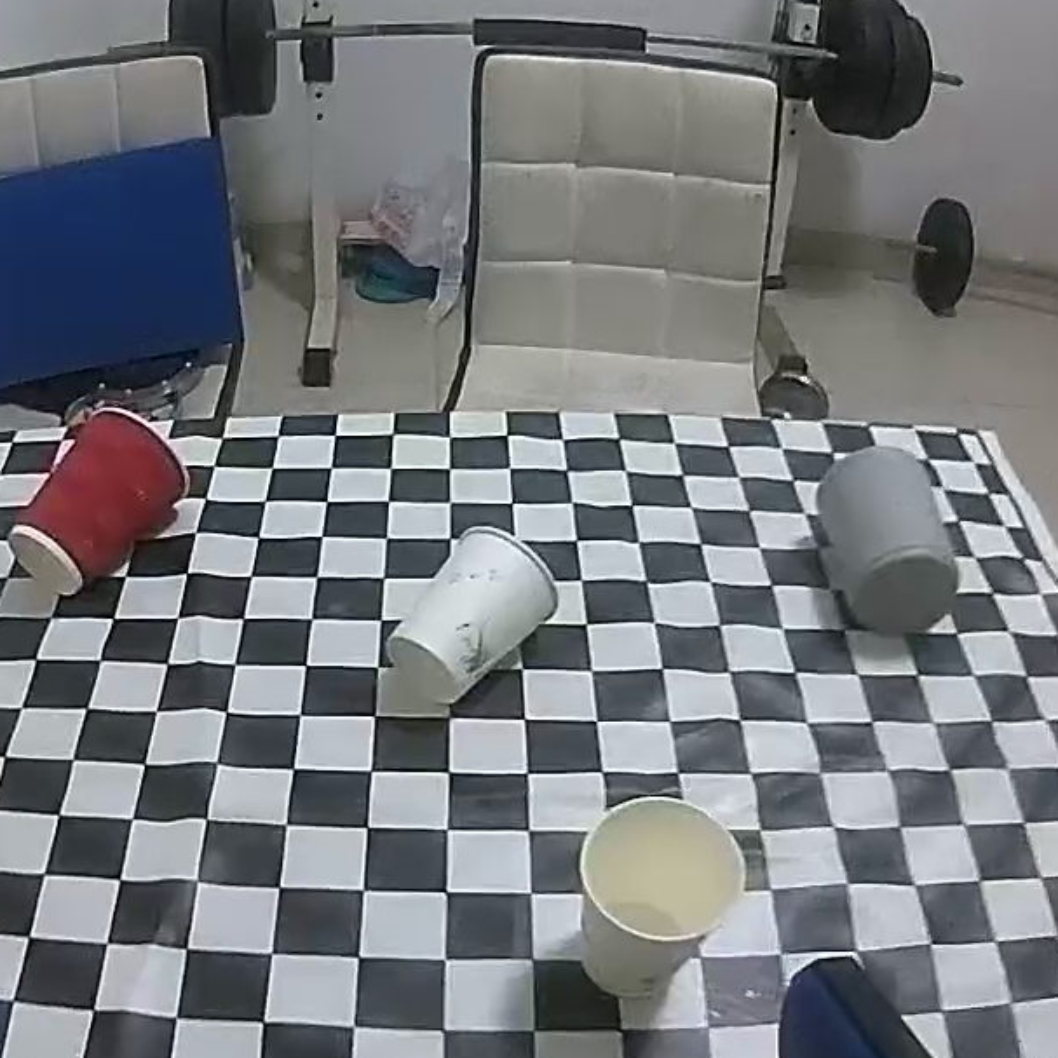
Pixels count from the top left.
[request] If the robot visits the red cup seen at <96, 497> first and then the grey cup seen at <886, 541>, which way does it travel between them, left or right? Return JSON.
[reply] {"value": "right"}
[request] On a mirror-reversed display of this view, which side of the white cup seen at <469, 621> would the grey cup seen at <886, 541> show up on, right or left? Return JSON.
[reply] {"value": "left"}
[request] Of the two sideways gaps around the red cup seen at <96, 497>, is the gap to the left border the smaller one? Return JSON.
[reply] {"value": "yes"}
